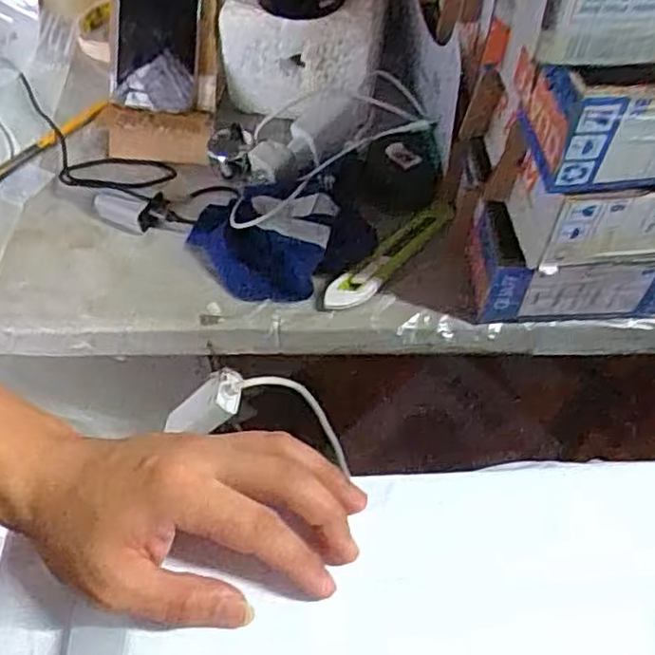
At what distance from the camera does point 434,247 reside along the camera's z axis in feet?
1.951

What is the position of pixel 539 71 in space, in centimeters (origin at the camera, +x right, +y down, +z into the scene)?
(12.7, -15.3, 41.1)

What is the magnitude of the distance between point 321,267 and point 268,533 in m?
0.307

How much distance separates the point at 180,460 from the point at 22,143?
1.697 ft

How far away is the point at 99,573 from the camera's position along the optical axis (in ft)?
0.954

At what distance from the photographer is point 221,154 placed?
638 mm

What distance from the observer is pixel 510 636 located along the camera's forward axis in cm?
30.2

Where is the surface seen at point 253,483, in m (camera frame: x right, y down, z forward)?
(-0.033, 0.071, 0.311)

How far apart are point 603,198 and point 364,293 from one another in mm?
205

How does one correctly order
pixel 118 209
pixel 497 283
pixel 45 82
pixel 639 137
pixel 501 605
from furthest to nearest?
1. pixel 45 82
2. pixel 118 209
3. pixel 497 283
4. pixel 639 137
5. pixel 501 605

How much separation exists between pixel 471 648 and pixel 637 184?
0.945 ft

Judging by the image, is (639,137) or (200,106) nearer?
(639,137)

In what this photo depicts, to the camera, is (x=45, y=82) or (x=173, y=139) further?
(x=45, y=82)

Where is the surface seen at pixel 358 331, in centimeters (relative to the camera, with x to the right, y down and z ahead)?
(2.6, 0.4, 57.3)

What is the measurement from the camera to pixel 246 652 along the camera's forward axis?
1.001 feet

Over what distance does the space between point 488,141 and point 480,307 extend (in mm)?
130

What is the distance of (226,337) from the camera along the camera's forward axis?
0.574 metres

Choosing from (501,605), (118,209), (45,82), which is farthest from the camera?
(45,82)

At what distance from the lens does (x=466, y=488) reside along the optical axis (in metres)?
0.338

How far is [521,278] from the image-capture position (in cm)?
50.5

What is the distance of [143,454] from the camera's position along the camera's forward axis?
31.6 cm

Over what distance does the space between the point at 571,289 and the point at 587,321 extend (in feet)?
0.177
